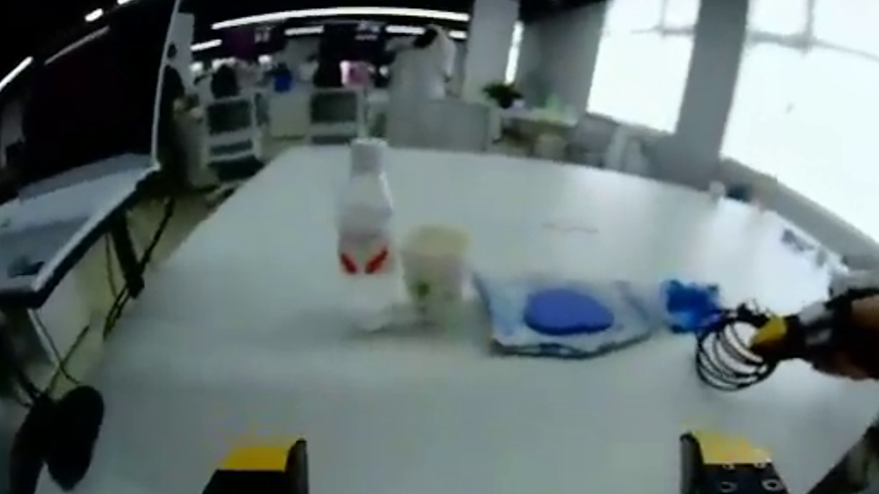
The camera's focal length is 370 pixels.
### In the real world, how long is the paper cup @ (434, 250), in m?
0.094

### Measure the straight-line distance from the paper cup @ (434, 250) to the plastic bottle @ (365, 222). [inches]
3.2

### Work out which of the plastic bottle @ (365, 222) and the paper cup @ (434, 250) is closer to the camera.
plastic bottle

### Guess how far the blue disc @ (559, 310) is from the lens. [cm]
40.1

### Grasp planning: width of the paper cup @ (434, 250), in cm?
5.7

